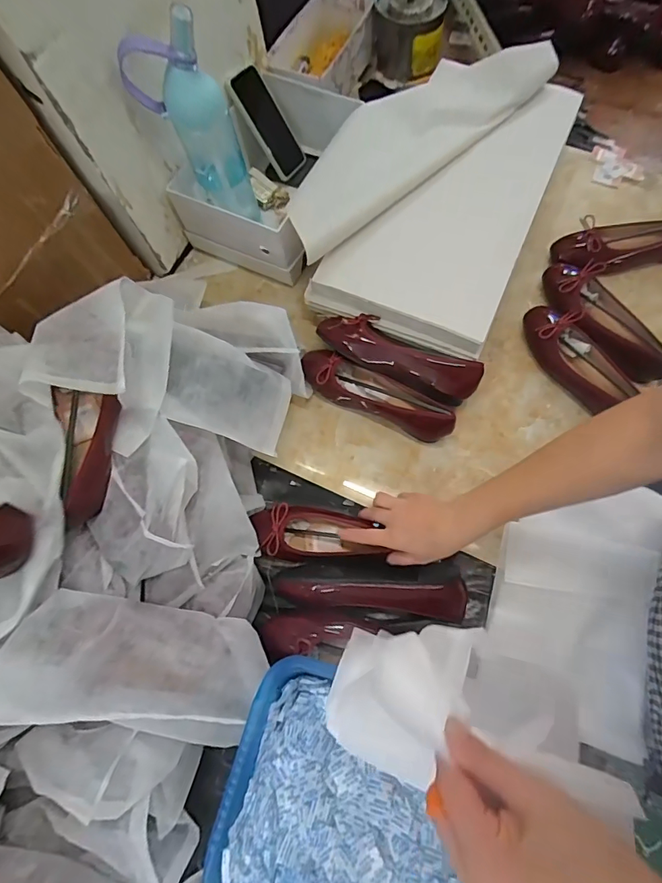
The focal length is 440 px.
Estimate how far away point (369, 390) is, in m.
0.62
